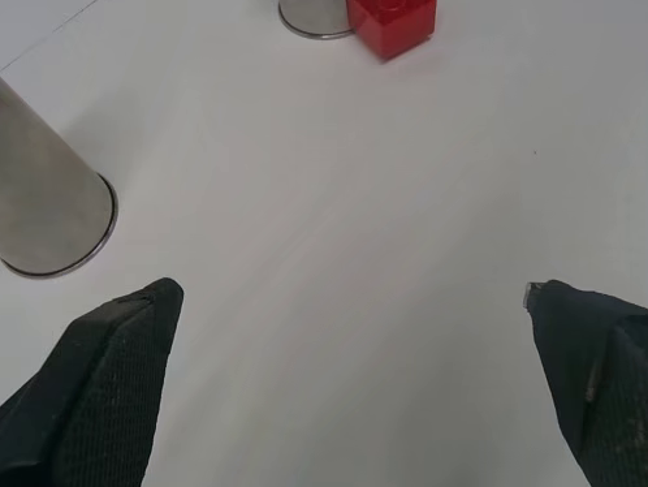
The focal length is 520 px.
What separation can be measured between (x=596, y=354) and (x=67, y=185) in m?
0.206

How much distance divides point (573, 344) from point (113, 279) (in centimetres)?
19.4

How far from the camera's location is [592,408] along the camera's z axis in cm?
7.7

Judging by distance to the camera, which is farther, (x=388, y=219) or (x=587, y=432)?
(x=388, y=219)

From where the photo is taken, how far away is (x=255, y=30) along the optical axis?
0.935 ft

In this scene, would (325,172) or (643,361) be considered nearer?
(643,361)

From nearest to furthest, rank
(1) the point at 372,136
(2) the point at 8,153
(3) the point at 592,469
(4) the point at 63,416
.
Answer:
(4) the point at 63,416 < (3) the point at 592,469 < (2) the point at 8,153 < (1) the point at 372,136

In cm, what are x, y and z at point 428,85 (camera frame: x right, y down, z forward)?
(5.0, -7.6, 24.8)

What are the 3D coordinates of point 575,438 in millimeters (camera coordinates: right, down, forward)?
(41, 32, 83)

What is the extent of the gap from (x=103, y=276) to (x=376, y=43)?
6.73 inches

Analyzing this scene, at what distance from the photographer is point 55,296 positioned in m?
0.224

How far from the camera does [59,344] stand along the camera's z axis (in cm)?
7.0

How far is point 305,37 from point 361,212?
0.116 m

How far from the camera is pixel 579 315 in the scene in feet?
0.264

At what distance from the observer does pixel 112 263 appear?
0.227 metres

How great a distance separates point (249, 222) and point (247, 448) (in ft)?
0.315

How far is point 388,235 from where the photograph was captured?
0.701ft

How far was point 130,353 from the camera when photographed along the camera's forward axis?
7.4 centimetres

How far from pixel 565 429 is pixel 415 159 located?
0.159 meters

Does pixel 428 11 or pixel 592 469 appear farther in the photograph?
pixel 428 11

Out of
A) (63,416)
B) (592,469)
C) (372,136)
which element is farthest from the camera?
(372,136)

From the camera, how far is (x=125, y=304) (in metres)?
0.085

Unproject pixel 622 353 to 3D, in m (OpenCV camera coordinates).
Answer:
(0.041, 0.015, 0.070)
